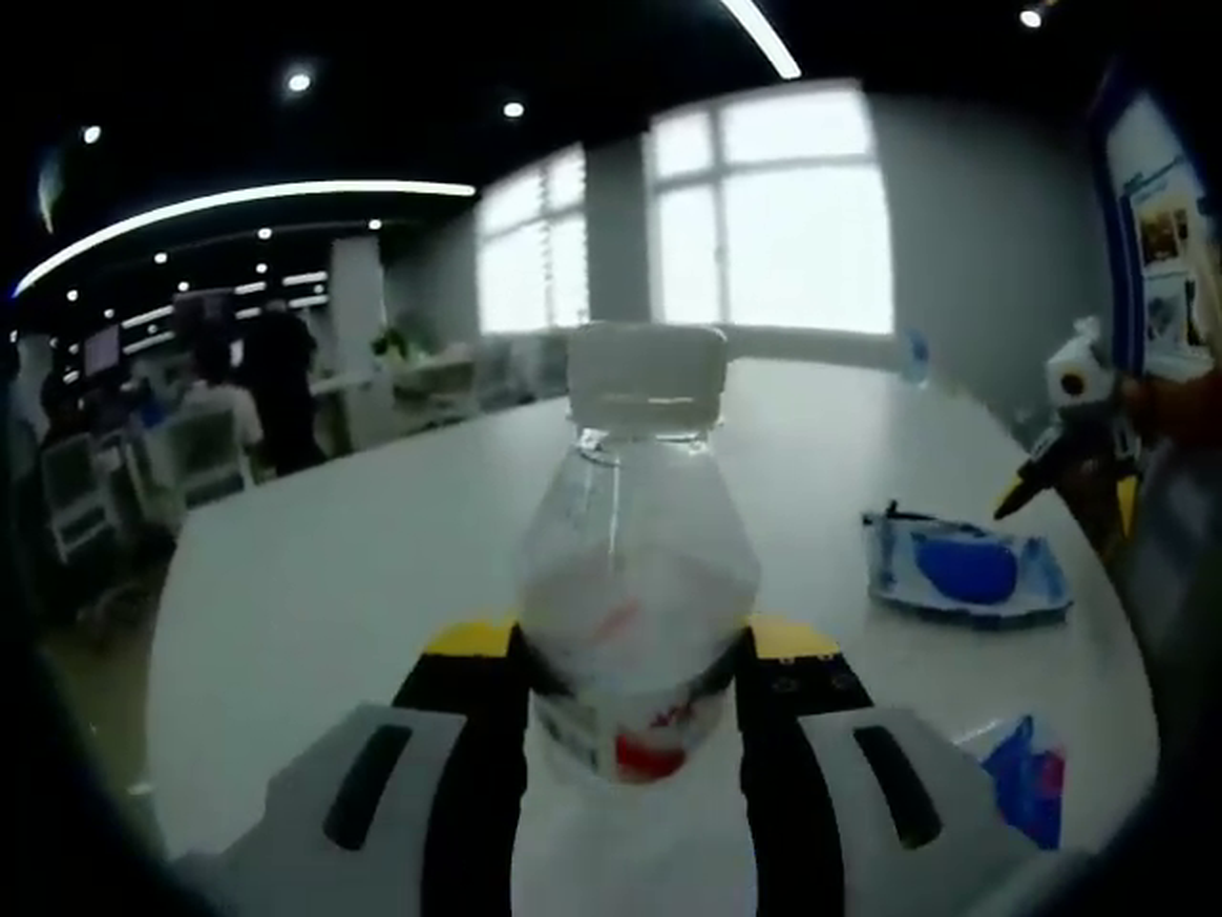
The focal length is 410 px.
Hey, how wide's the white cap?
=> 2.0 cm.
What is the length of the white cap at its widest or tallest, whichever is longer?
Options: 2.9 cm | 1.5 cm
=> 2.9 cm
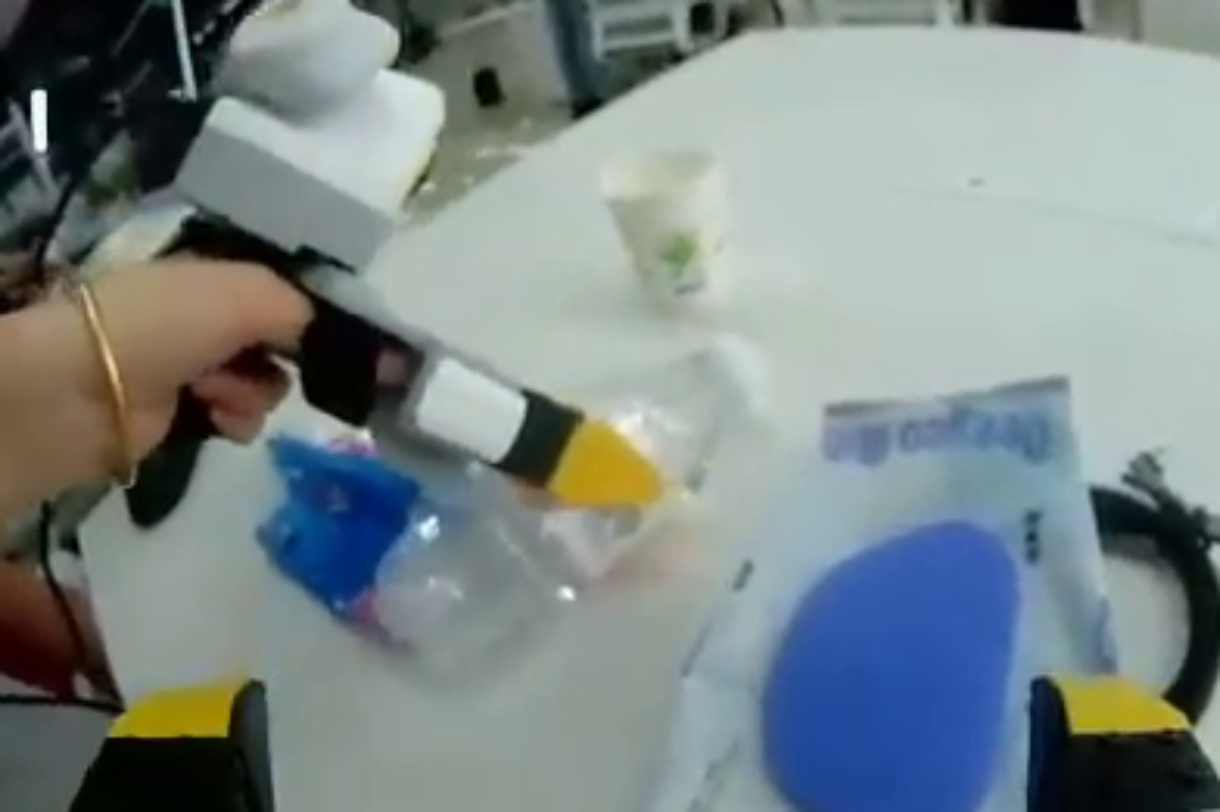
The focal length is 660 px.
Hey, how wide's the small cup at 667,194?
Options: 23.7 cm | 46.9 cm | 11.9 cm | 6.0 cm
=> 6.0 cm
